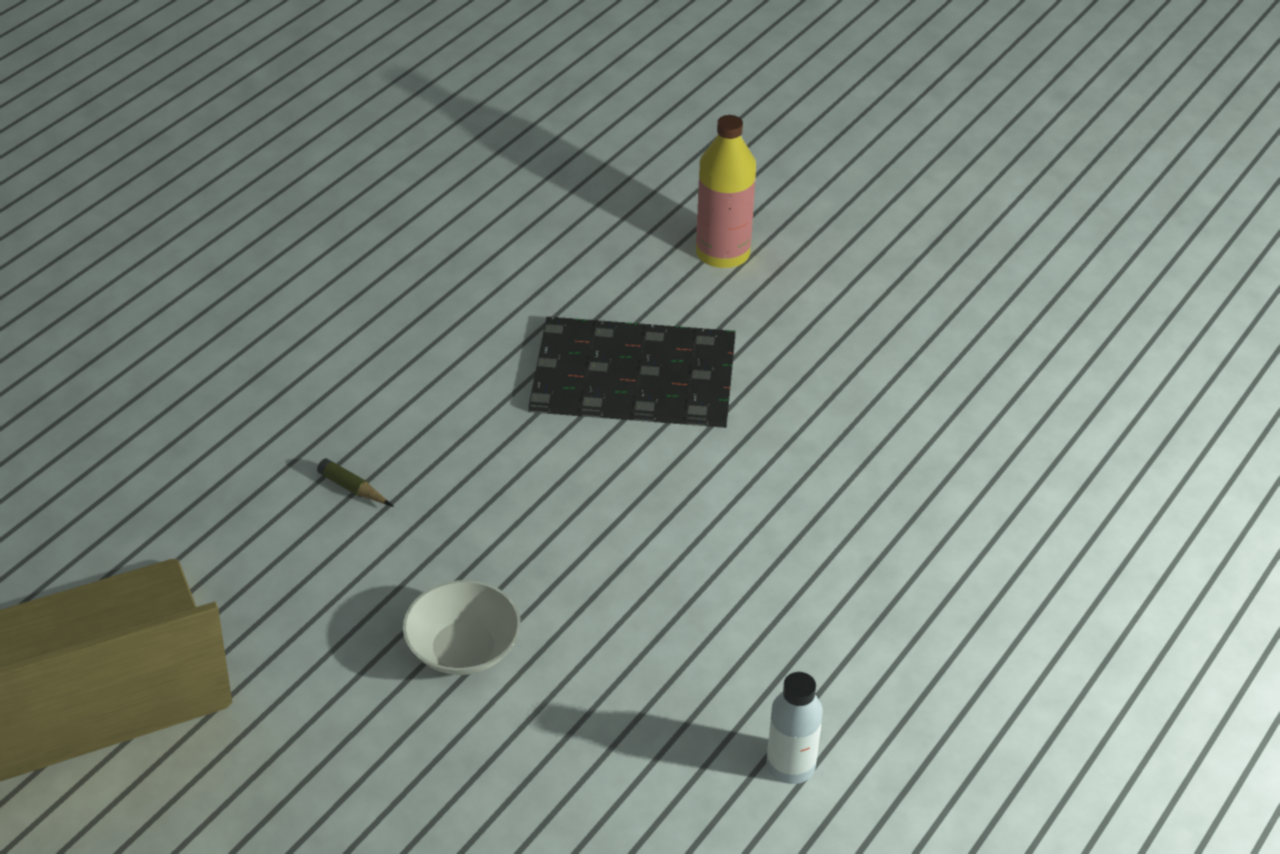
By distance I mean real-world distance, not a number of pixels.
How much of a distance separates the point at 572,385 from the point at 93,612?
23.15 inches

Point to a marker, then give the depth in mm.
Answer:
[349,481], 2162 mm

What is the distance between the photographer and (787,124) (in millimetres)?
2671

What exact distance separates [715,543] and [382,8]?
1.12m

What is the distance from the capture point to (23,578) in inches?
81.82

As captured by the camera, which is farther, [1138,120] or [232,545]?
[1138,120]

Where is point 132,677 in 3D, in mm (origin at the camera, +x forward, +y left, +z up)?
(1840, 465, -230)

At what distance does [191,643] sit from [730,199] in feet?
2.91

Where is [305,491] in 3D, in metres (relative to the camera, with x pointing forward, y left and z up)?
(2.173, 0.362, -0.070)

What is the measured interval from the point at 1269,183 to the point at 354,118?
3.931 ft

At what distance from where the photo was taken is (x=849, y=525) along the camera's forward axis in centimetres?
214.9

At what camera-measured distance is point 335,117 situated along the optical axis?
8.749ft

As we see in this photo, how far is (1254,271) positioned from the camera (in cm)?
246.5

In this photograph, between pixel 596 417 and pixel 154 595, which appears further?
pixel 596 417

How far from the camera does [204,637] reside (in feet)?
6.02

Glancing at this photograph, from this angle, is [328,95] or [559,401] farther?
[328,95]

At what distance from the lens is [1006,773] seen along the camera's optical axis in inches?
75.59

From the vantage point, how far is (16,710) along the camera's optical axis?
1804mm
